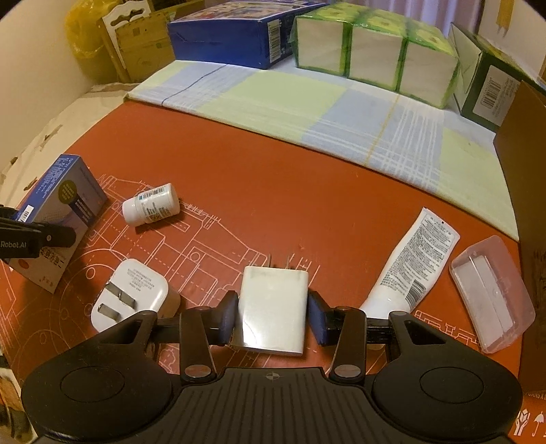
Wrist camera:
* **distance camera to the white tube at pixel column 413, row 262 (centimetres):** 16.6
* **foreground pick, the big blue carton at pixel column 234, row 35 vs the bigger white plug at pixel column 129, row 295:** bigger white plug
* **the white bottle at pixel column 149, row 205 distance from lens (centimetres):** 19.3
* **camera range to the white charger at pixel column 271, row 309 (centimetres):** 12.8
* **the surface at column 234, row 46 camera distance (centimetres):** 33.7
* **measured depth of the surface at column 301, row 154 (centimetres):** 24.5
